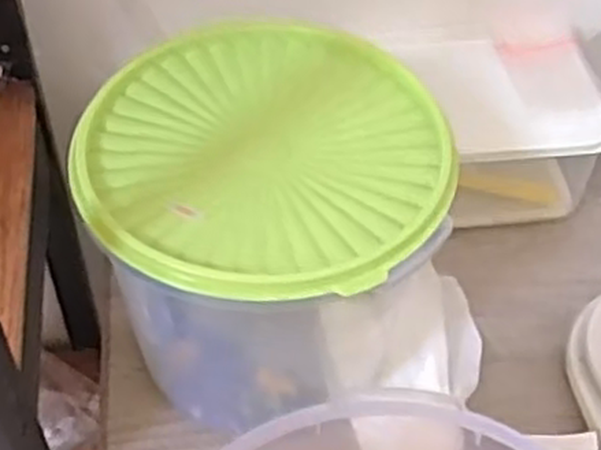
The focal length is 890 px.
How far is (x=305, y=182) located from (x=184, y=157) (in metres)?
0.072

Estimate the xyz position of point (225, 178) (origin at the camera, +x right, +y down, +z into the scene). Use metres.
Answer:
(-0.042, -0.026, 0.487)

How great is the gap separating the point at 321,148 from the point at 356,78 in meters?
0.062

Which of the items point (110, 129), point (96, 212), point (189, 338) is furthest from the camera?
point (189, 338)

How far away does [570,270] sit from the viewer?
677 millimetres

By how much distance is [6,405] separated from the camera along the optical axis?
46.4 cm

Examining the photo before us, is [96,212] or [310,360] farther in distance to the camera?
[310,360]

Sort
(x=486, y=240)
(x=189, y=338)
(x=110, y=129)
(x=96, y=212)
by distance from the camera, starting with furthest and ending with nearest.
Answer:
(x=486, y=240), (x=189, y=338), (x=110, y=129), (x=96, y=212)

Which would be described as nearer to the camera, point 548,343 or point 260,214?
point 260,214

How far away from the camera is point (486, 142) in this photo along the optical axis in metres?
0.629

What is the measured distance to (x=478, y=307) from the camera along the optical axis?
655mm

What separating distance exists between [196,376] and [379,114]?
207 mm

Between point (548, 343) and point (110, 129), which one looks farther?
point (548, 343)

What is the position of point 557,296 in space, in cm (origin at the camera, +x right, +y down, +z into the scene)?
(18.9, 5.2, 66.1)

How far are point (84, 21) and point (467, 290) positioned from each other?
1.118 feet

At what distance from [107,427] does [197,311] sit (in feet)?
0.322

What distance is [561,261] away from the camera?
682 millimetres

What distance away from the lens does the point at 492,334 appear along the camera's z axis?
0.641 m

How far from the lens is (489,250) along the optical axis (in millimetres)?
689

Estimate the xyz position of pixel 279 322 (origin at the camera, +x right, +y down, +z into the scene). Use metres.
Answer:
(-0.014, 0.066, 0.605)

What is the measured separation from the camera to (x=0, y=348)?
1.479ft

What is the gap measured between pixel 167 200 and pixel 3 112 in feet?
0.744

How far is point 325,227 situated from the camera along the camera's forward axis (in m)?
0.455
